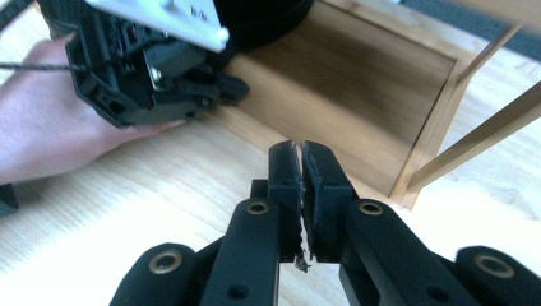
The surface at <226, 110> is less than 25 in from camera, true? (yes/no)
Yes
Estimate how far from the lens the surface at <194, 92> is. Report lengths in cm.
19.3 cm
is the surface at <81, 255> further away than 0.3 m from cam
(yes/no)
No
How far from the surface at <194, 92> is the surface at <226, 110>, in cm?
7.7 cm
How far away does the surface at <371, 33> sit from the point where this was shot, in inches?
12.5 in
